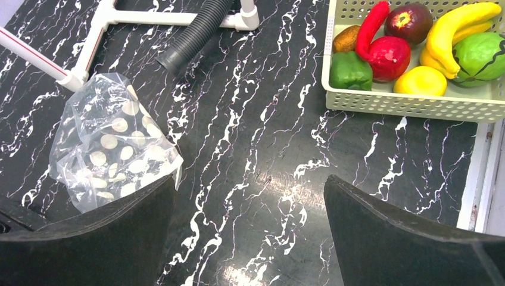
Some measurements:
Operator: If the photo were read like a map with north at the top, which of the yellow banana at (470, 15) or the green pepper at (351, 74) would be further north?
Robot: The yellow banana.
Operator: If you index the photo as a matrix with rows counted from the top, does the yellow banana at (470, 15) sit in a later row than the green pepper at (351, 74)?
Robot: No.
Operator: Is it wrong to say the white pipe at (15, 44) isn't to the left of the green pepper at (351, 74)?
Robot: Yes.
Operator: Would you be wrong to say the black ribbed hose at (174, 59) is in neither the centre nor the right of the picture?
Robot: No.
